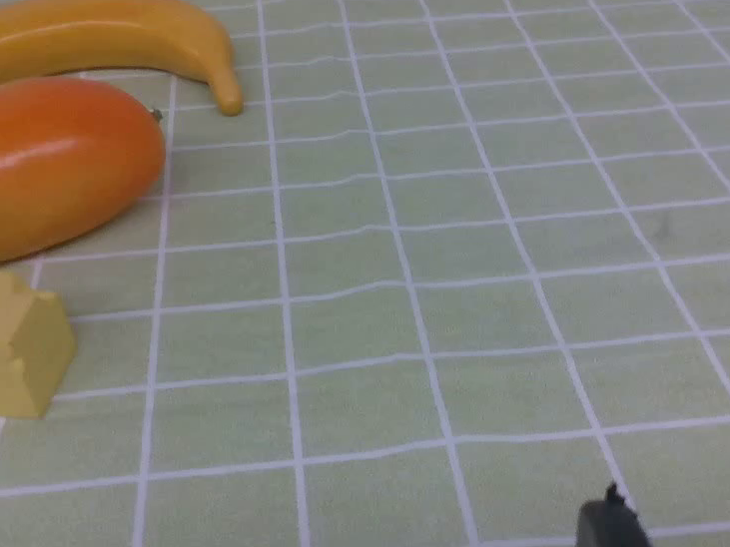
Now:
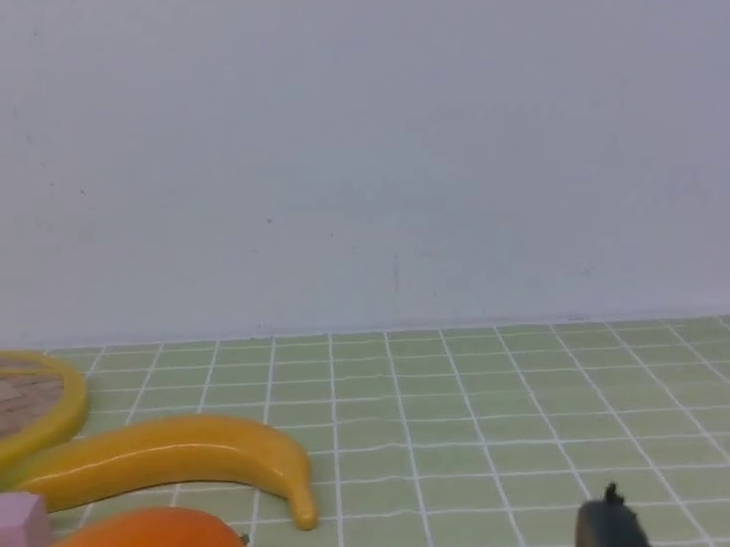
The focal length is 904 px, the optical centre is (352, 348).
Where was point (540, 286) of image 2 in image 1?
out of view
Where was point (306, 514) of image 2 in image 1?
[229, 97]
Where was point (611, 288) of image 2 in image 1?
out of view
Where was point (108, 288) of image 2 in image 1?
out of view
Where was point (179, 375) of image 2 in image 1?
out of view
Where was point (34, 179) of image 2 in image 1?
out of view
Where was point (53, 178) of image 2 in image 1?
out of view
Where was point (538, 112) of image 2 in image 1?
out of view
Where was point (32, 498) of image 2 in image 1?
out of view
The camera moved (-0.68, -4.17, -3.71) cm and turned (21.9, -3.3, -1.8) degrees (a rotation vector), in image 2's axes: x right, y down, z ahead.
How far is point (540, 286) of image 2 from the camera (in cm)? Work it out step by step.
Match in image 1: out of view, so can't triangulate
Depth by eye ≈ 76.9 cm
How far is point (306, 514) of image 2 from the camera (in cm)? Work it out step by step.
Match in image 1: (229, 97)
Lens distortion: small
With the camera's turn undone = (229, 97) rotated by (-21.9, 3.3, 1.8) degrees = (288, 447)
Shift in y = 447 - 514 = -67 px
Pixels from centre = 447 - 348 = 99 px
Depth = (focal length * move down - pixels from centre * move ahead) / shift = (904 * (-4.17) - 99 * (-3.71)) / (-67) = (-3769.68 - (-367.29)) / (-67) = -3402.39 / (-67) = 50.8 cm
